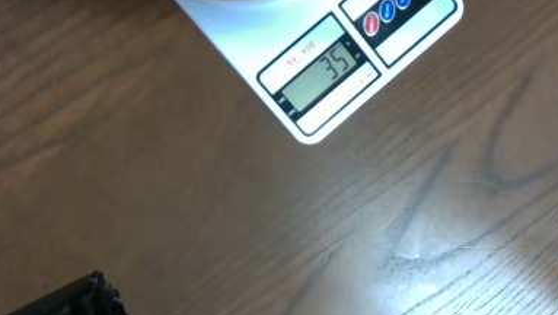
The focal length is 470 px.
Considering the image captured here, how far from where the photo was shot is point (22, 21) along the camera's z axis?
0.338 m

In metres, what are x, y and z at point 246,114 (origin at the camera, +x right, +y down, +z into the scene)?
(-0.021, -0.030, 0.338)

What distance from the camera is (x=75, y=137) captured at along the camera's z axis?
1.123 ft

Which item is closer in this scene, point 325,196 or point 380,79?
point 380,79

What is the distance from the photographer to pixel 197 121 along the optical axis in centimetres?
33.9

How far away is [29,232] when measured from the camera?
13.70 inches

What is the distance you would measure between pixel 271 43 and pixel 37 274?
0.737ft

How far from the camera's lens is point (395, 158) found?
0.337 metres

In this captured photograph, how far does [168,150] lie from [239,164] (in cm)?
4.9

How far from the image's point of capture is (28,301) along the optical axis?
35.1 centimetres

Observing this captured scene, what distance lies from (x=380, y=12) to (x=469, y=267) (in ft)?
0.648

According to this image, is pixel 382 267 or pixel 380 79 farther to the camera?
pixel 382 267

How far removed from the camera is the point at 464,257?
34.0 centimetres

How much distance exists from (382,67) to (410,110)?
0.040 m

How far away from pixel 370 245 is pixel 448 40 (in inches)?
6.30

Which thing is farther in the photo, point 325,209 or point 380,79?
point 325,209

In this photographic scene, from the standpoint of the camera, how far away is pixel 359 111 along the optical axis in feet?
1.101

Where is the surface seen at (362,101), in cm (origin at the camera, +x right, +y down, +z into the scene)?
(5.7, -3.9, 32.0)

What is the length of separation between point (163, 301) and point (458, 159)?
0.765ft

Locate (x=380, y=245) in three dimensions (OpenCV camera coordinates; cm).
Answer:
(7.5, 6.4, 34.1)

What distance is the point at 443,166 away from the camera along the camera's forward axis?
1.102ft
